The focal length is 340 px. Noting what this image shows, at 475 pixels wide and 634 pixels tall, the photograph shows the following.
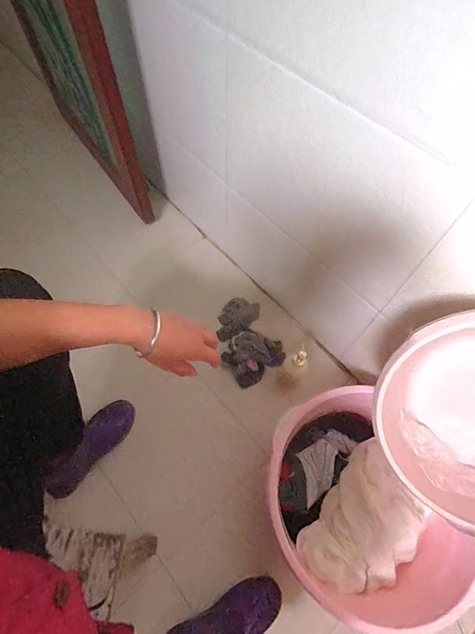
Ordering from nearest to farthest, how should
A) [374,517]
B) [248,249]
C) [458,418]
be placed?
[458,418]
[374,517]
[248,249]

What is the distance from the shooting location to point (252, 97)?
0.606 meters

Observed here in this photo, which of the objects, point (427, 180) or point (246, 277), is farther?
point (246, 277)

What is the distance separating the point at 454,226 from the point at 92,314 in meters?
0.461

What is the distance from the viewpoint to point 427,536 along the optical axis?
70.6cm

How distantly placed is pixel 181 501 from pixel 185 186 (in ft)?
2.685

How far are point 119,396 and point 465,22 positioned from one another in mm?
829

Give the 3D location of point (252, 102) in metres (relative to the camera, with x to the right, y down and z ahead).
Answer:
(0.027, -0.388, 0.616)

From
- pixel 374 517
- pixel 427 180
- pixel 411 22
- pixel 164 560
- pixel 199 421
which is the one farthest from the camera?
pixel 199 421

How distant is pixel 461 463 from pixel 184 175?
89.8cm

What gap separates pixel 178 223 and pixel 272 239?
38.3 cm

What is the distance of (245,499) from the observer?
749 millimetres

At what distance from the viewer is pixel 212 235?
1036 mm

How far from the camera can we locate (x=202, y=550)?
27.73 inches

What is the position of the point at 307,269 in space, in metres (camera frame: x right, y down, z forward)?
(0.174, -0.118, 0.849)

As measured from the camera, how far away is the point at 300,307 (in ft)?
3.044

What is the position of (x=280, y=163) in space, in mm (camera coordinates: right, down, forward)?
(85, -299, 662)

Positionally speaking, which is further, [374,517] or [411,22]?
[374,517]

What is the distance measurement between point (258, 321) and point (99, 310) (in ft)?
2.089

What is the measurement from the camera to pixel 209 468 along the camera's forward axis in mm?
781

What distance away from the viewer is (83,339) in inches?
15.11

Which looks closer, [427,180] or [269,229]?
[427,180]

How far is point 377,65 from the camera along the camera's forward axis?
40.4 centimetres
